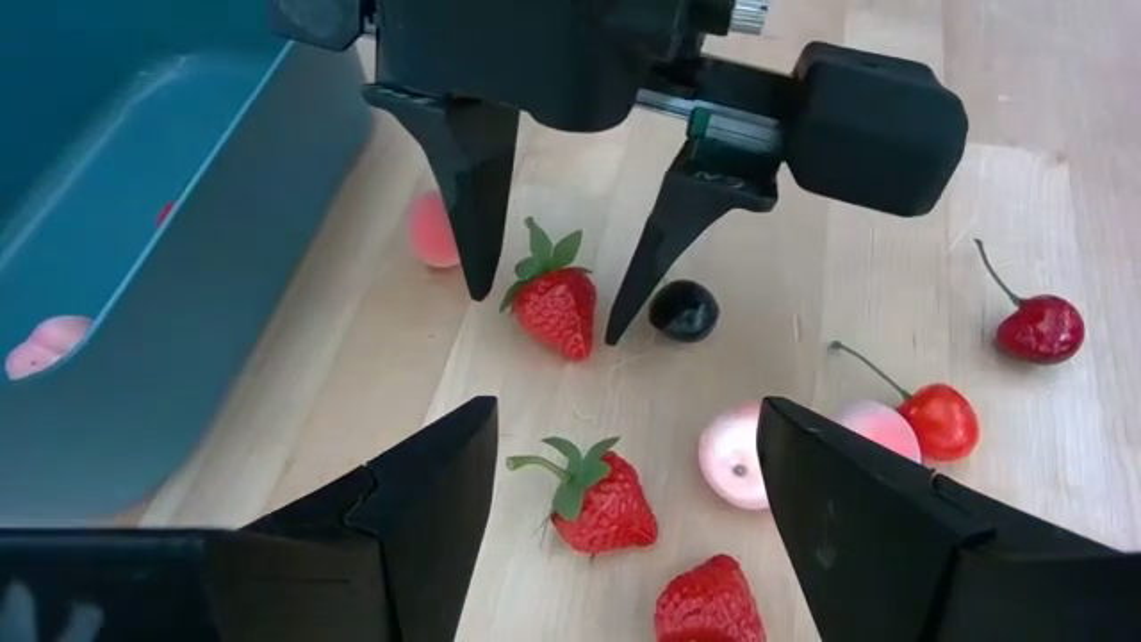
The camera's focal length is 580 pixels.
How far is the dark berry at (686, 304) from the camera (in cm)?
22.2
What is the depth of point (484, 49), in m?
0.109
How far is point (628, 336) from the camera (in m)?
0.230
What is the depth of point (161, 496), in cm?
22.0
